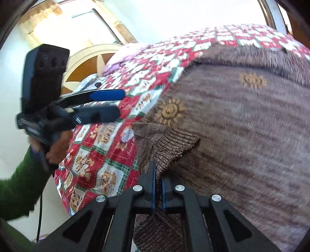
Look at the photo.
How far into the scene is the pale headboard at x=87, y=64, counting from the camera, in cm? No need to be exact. 112
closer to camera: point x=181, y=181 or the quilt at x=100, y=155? point x=181, y=181
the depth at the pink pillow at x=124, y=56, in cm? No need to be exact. 108
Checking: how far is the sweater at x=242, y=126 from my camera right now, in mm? 109
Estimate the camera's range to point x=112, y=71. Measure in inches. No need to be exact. 47
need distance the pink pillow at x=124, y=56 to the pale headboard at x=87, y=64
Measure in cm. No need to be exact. 50
